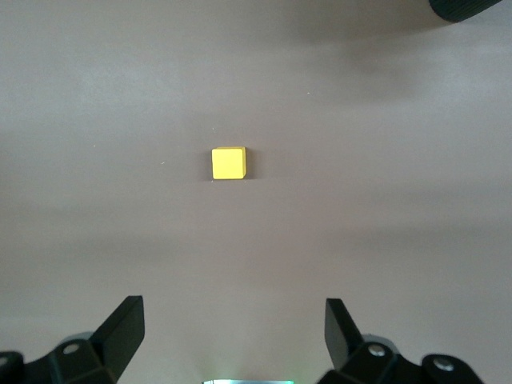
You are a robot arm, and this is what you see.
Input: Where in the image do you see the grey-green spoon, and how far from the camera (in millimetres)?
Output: Not in this picture
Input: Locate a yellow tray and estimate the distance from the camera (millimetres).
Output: No yellow tray in view
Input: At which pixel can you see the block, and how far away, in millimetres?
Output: (228, 163), 505 millimetres
